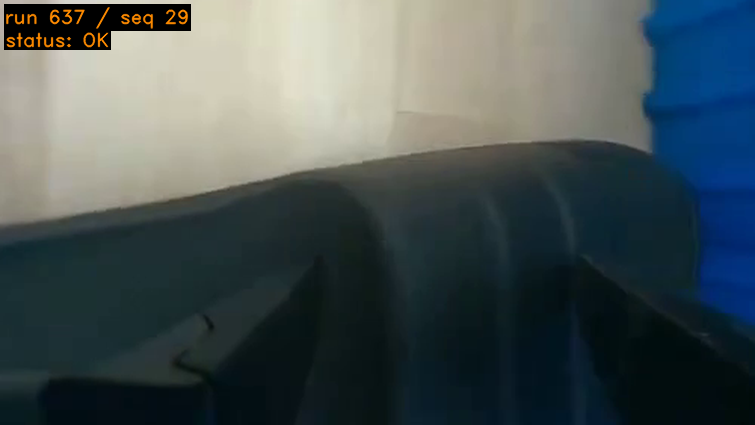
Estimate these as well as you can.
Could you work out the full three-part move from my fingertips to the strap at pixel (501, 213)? 1.0 centimetres right; 1.4 centimetres up; 0.5 centimetres forward
